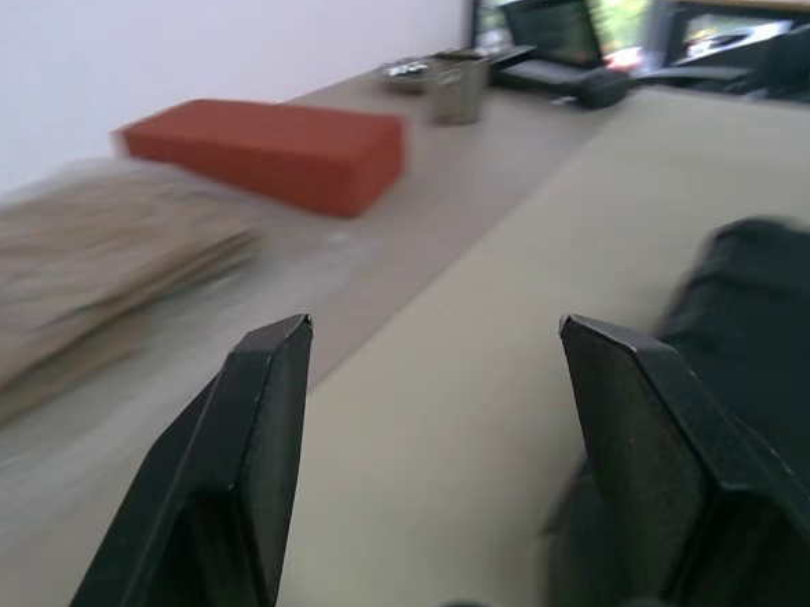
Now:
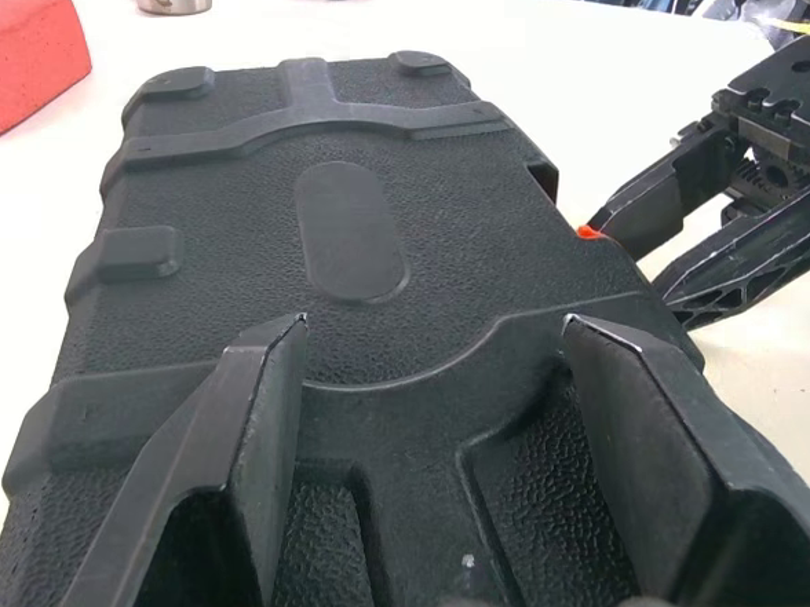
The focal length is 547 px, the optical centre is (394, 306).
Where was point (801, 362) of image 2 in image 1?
out of view
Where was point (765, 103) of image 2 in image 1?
out of view
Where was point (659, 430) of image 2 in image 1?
on the gripper
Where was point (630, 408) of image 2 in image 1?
on the gripper
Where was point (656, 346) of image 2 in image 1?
on the gripper
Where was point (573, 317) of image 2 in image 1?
on the gripper
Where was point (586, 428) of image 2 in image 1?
on the gripper
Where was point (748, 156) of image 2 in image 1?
out of view
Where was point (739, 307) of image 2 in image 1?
out of view
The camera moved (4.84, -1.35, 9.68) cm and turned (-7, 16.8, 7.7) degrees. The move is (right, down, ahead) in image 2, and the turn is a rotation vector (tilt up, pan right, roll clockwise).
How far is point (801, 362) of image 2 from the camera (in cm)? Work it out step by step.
Match in image 1: out of view, so can't triangulate
Depth ≈ 19.3 cm
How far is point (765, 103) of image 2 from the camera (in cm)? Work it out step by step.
Match in image 1: out of view, so can't triangulate
Depth ≈ 15.6 cm
